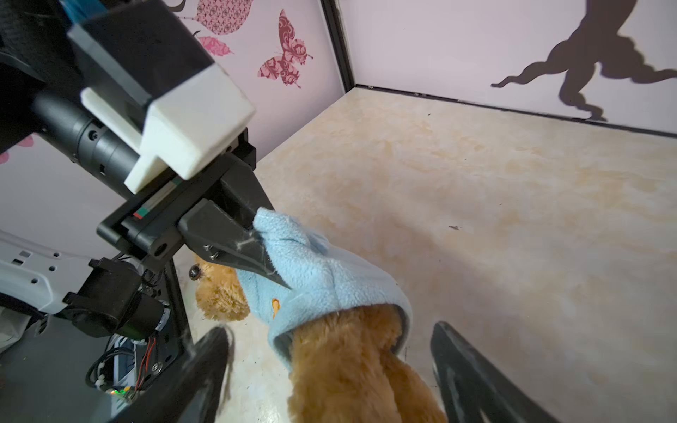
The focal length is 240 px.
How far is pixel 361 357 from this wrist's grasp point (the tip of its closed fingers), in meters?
0.032

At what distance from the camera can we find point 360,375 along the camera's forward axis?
10.6 cm

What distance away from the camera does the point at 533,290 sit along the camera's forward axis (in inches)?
11.05

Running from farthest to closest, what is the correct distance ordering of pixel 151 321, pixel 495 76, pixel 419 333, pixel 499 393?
pixel 495 76 → pixel 151 321 → pixel 419 333 → pixel 499 393

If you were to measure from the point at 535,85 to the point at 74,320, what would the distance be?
0.845 m

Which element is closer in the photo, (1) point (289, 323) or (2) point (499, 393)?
(2) point (499, 393)

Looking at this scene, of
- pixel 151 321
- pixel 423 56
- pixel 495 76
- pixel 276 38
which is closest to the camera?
pixel 151 321

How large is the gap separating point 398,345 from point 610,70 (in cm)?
55.2

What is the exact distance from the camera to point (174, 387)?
65 mm

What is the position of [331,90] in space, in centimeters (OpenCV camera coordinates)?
(1.2, -36.2, 83.5)

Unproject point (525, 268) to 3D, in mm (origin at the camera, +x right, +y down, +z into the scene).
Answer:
(247, 80, 298)

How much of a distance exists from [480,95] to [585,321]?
465 millimetres

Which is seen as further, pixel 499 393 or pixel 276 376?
pixel 276 376

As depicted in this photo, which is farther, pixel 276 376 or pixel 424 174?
pixel 424 174

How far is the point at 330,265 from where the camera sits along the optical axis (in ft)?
0.450

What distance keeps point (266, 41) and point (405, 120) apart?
43.1 centimetres

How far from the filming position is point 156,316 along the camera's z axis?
40.2 cm

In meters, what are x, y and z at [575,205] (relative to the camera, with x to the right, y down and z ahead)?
(0.339, 0.007, 0.325)

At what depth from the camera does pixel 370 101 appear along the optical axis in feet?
2.318

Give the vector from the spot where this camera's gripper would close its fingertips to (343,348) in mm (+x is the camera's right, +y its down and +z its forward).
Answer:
(8, 17, 20)

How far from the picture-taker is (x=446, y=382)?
0.085 metres

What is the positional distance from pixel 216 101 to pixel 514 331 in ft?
1.138

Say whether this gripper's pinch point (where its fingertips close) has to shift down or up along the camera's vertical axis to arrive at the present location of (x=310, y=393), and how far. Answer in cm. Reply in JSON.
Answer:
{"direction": "down", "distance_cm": 2.6}

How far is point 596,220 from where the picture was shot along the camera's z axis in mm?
306

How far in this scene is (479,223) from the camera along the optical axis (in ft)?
1.165

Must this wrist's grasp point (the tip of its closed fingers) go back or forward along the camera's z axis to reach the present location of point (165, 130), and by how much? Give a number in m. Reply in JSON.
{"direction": "back", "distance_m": 0.019}

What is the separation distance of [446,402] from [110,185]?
0.215 metres
